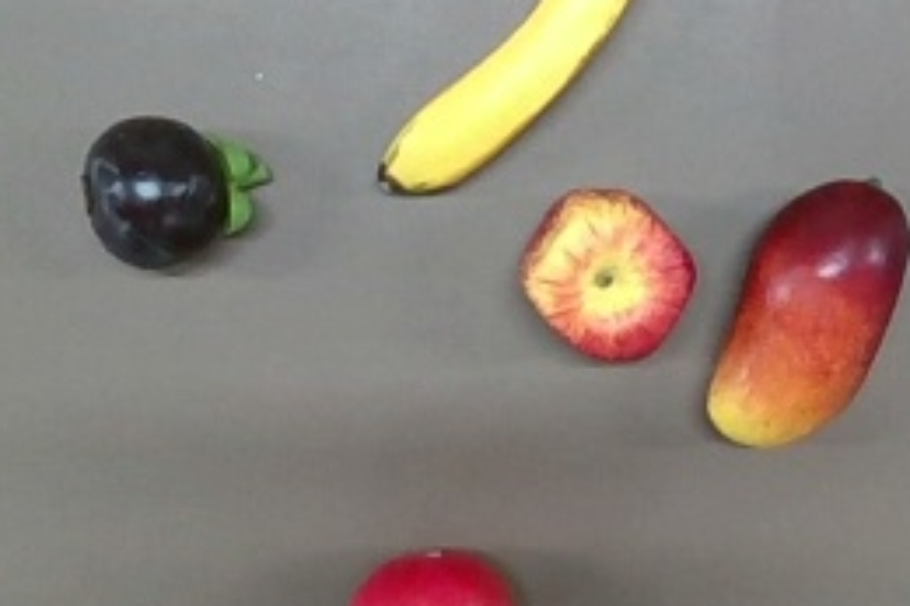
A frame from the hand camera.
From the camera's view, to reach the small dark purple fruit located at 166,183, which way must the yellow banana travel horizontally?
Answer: left
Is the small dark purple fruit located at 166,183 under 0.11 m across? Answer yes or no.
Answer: yes
